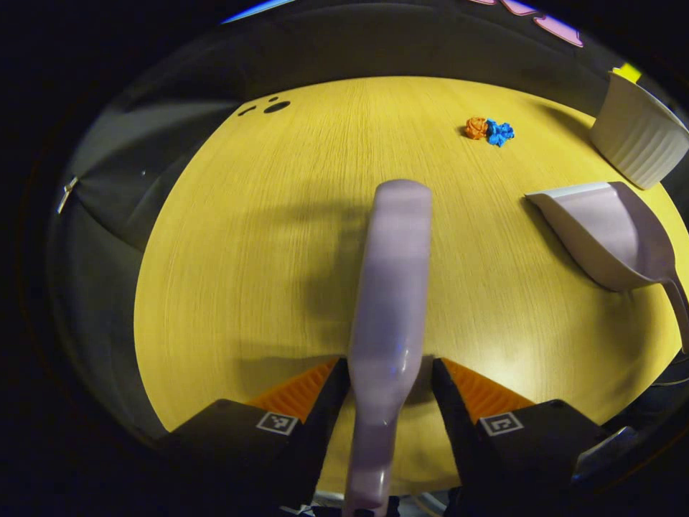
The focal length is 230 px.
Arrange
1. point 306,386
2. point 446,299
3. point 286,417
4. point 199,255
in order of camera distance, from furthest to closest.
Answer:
point 199,255, point 446,299, point 306,386, point 286,417

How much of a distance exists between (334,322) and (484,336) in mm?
109

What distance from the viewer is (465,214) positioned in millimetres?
170

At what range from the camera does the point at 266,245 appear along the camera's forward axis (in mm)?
194

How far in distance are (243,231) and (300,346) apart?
0.429 feet

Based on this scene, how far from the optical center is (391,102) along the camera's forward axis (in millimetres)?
261

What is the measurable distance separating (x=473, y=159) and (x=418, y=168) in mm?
66

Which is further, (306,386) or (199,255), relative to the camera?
(199,255)

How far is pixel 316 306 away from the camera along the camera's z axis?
0.164 m

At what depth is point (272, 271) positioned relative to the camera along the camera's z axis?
183mm

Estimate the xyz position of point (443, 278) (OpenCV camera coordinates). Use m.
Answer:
(0.071, 0.016, 0.154)

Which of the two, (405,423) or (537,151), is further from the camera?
(537,151)

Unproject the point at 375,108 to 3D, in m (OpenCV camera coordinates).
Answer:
(0.032, -0.240, 0.257)

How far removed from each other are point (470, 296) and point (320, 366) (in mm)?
117

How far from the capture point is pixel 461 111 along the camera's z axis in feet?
0.762

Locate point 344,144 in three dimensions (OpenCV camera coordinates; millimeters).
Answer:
(-6, -145, 231)

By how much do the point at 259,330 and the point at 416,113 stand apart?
33.6cm

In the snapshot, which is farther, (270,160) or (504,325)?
(270,160)

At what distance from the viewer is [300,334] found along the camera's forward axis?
15.8 cm

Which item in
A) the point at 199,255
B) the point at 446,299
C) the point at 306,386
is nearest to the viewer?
the point at 306,386

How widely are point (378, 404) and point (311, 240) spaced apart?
14.4 cm

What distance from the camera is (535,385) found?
4.02 inches

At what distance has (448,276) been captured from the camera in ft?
0.504
